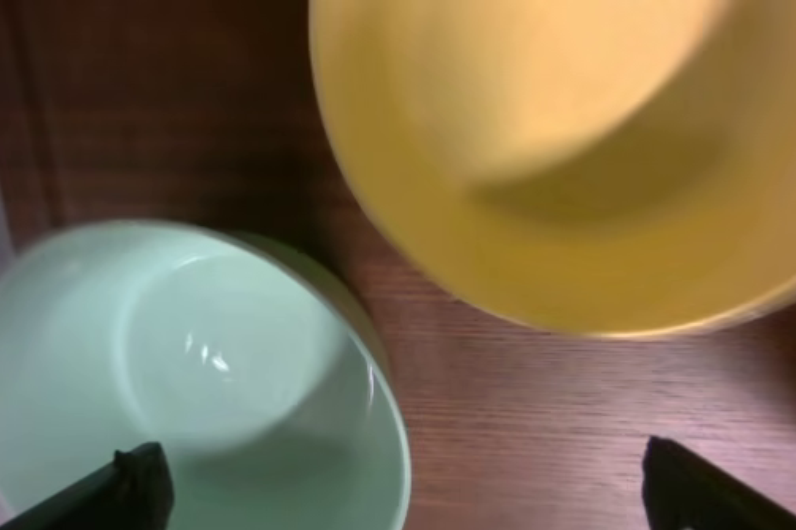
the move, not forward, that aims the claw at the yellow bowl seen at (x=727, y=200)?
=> 0.083 m to the right and 0.037 m up
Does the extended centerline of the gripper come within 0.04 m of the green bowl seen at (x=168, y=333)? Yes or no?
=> no
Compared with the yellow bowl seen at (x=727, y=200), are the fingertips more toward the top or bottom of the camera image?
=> bottom
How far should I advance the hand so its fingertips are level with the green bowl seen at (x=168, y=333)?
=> 0.077 m
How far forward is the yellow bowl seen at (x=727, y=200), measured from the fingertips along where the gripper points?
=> 0.053 m
